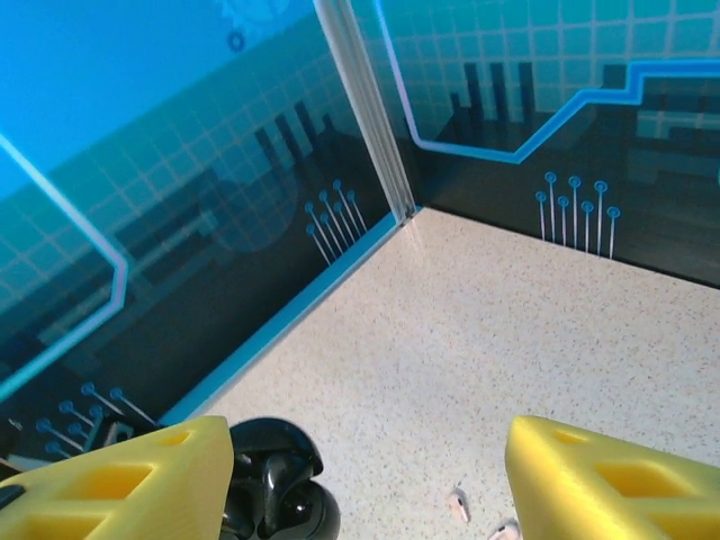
From the camera's point of view, is point (345,317) or point (633,339) farther away? Answer in a sentence. Point (345,317) sits farther back.
If I'm looking through this camera, how far away is point (312,137)? (in centimeters) Tell me briefly. Depth: 78.4 centimetres.
In this picture, how far from the camera is point (306,343)? (in centimeters) Tell me briefly. Approximately 75.7 centimetres.
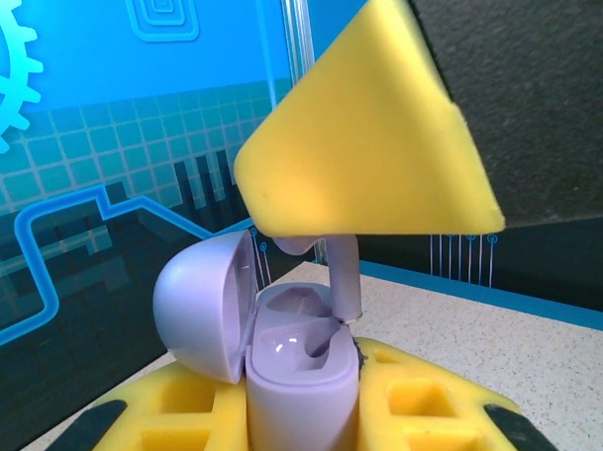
From the camera's point of view, is point (581,397) or point (128,259) farther away? Answer in a sentence. Point (128,259) sits farther back.
If I'm looking through this camera, how far away is point (475,273)? (in centimeters) Tell me briefly. Depth: 71.2 centimetres.
In this picture, how far from the camera is point (472,121)? (in centimeters) Tell me briefly. Approximately 4.6 centimetres.
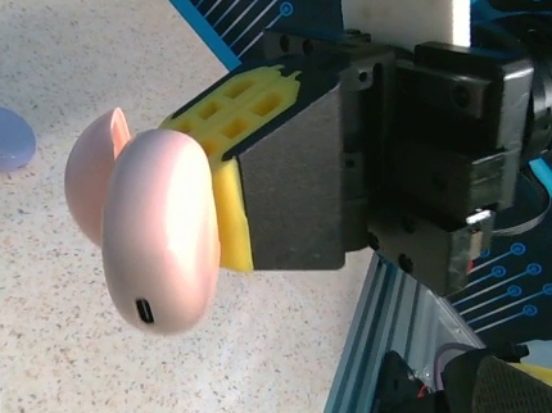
From the camera's point of view, is point (352,354) or point (512,100) farther away? Answer in a sentence. Point (352,354) sits farther back.
If I'm looking through this camera, how far away is point (157,157)? (in centimeters) Tell me briefly. Depth: 10.4 centimetres.
In this picture, how far from the camera is point (266,113)? (in centimeters) Tell me briefly. Approximately 14.7 centimetres.
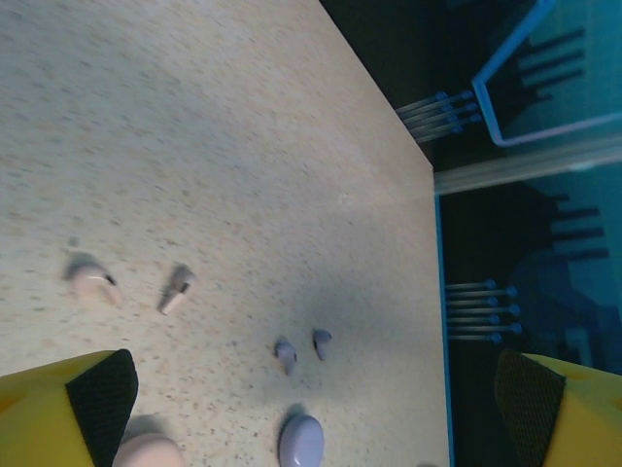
From the camera's point of view, is point (434,196) or point (488,39) farther away? Answer in a sentence. Point (434,196) sits farther back.
If I'm looking through this camera, how far away is point (86,77)? (in centimeters) Tell me briefly. Depth: 22.2 centimetres.
In this picture, how far from the camera is point (387,358)? (in centimeters) Tell me briefly. Approximately 51.9 centimetres.
